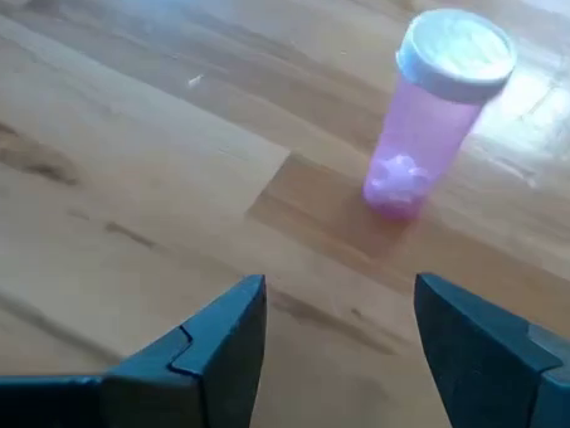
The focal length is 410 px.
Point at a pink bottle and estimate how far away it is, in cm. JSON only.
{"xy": [456, 56], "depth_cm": 9.2}
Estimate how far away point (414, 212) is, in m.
0.140
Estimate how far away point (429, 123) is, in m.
0.102
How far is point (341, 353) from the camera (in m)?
0.115
